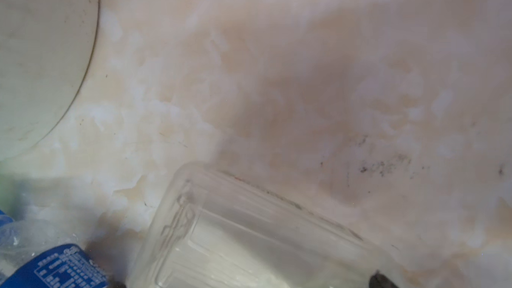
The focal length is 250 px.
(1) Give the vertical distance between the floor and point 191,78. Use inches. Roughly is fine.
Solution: 0 inches
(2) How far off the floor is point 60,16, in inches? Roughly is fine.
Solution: 1 inch
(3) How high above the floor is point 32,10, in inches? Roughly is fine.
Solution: 2 inches
